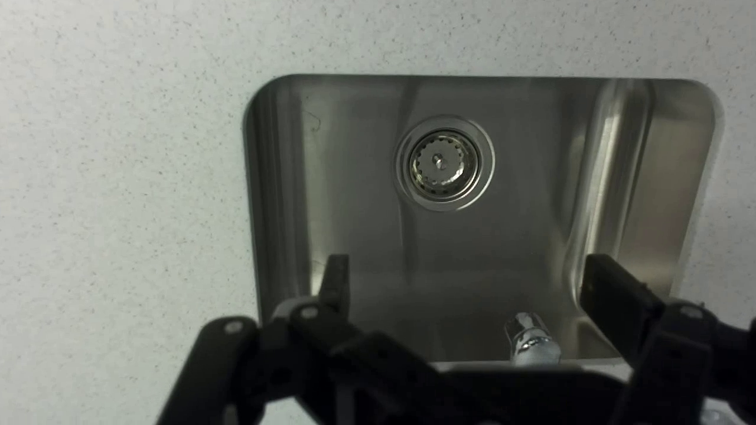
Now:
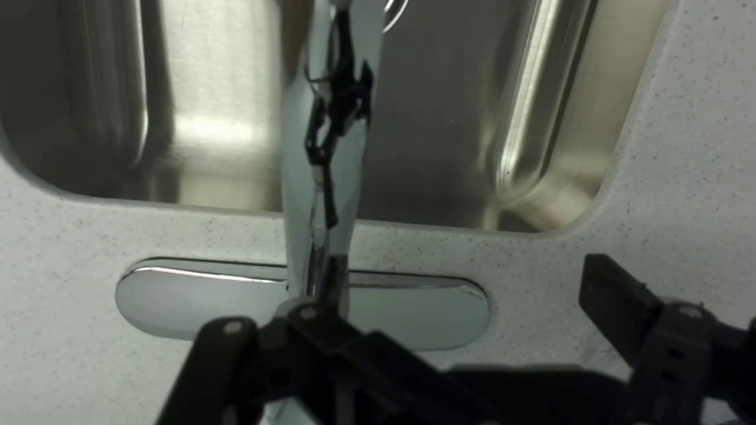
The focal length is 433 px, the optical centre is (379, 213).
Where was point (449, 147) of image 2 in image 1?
[531, 272]
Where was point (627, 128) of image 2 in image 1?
[673, 285]
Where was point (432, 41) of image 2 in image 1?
[511, 199]
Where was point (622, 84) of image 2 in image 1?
[665, 249]
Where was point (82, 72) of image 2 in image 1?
[277, 259]
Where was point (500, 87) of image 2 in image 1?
[567, 226]
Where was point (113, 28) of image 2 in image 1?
[293, 225]
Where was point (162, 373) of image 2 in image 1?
out of view
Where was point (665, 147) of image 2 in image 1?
[703, 296]
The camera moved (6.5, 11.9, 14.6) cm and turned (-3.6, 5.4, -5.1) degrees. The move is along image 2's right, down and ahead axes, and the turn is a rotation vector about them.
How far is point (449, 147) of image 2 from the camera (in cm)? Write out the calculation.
Same point in image 1: (531, 272)
Lens distortion: small
Without the rotation = (531, 272) rotated by (3.6, -5.4, 5.1) degrees = (481, 254)
Disparity in y = 254 - 147 = 107 px
Pixels from centre = 254 - 213 = 41 px
Depth = (focal length * move down - pixels from centre * move ahead) / disparity = (433 * 11.9 - 41 * 14.6) / 107 = (5152.7 - 598.6) / 107 = 4554.1 / 107 = 42.6 cm
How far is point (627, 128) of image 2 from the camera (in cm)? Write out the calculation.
Same point in image 1: (673, 285)
Lens distortion: small
Without the rotation = (673, 285) rotated by (3.6, -5.4, 5.1) degrees = (609, 276)
Disparity in y = 276 - 128 = 148 px
Pixels from centre = 276 - 213 = 63 px
Depth = (focal length * move down - pixels from centre * move ahead) / disparity = (433 * 11.9 - 63 * 14.6) / 148 = (5152.7 - 919.8) / 148 = 4232.9 / 148 = 28.6 cm
